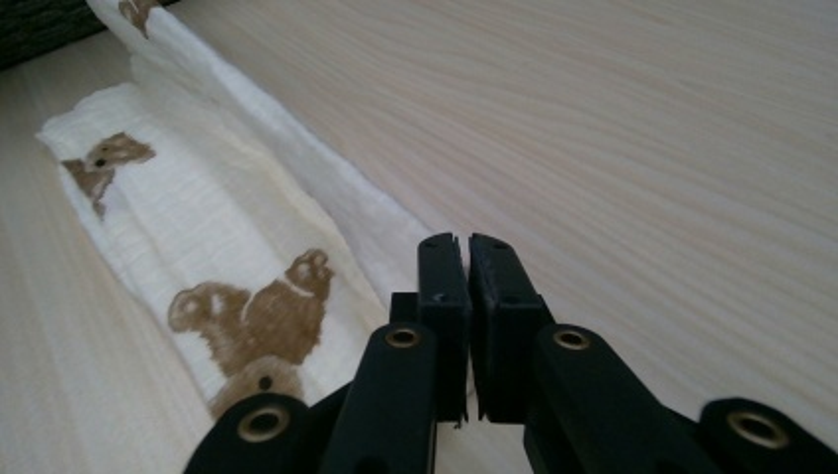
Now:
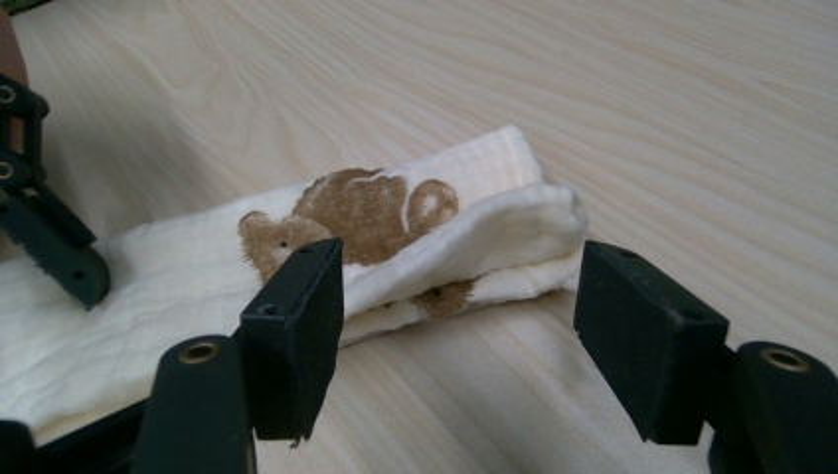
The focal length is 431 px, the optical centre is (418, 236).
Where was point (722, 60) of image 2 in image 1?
[650, 66]
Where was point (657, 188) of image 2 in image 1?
[593, 161]
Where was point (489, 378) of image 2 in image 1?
hidden
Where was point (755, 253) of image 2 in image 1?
[666, 205]
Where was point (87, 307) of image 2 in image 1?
moved
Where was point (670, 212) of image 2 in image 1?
[602, 178]
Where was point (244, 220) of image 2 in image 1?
moved
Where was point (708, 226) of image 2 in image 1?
[631, 187]
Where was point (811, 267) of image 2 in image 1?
[706, 214]
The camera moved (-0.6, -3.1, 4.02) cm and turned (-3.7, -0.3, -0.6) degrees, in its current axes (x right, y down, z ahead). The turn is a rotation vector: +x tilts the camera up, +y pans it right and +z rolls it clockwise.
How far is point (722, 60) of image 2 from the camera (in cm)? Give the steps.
Same point in image 1: (650, 66)
Lens distortion: small
Without the rotation = (650, 66) rotated by (3.7, 0.3, 0.6) degrees = (661, 35)
Parallax in x = 661 - 722 = -61 px
Pixels from centre = 661 - 418 = 243 px
Depth = (focal length × move right - pixels from centre × move ahead) / parallax = (431 × (-0.6) - 243 × 4.02) / (-61) = (-258.6 - 976.86) / (-61) = -1235.46 / (-61) = 20.3 cm
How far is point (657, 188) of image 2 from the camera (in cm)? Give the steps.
Same point in image 1: (593, 161)
Lens distortion: small
Without the rotation = (593, 161) rotated by (3.7, 0.3, 0.6) degrees = (599, 134)
Parallax in x = 599 - 657 = -58 px
Pixels from centre = 599 - 418 = 181 px
Depth = (focal length × move right - pixels from centre × move ahead) / parallax = (431 × (-0.6) - 181 × 4.02) / (-58) = (-258.6 - 727.62) / (-58) = -986.22 / (-58) = 17.0 cm
